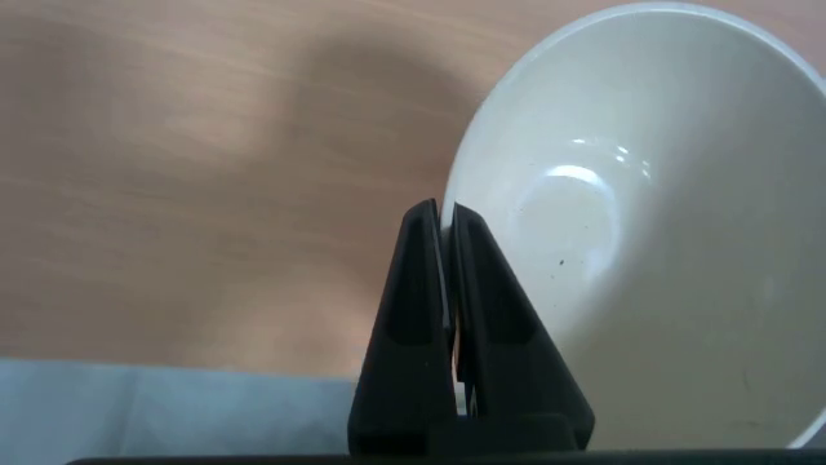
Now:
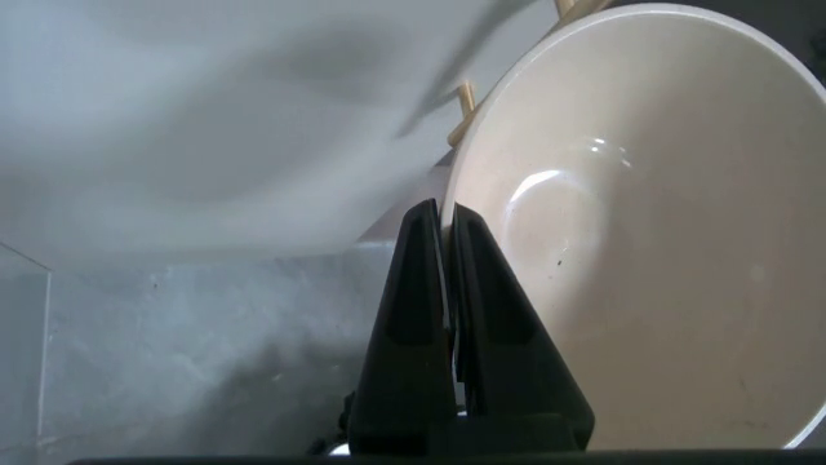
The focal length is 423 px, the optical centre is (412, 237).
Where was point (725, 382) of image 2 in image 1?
out of view
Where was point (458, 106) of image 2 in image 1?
hidden
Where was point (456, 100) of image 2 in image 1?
hidden
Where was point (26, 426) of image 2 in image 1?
out of view
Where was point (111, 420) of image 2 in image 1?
out of view
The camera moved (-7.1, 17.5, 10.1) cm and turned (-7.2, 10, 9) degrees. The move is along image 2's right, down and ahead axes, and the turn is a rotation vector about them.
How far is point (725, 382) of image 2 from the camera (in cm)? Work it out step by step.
Same point in image 1: out of view, so can't triangulate
Depth by eye ≈ 15.3 cm
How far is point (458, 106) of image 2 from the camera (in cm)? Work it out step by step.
Same point in image 1: hidden, so can't triangulate
Depth by eye ≈ 31.2 cm
